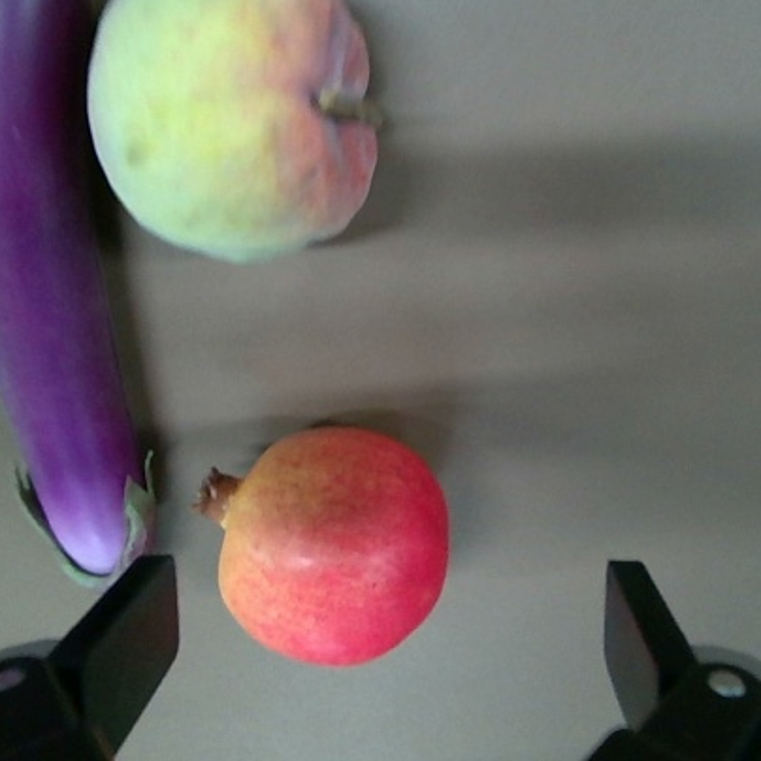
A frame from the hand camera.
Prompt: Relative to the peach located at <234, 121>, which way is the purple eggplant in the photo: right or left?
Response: Left

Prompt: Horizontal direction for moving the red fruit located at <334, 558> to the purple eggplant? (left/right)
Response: Left

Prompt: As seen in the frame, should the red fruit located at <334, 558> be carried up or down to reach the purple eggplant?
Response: Up

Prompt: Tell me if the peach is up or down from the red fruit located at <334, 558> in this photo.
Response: Up

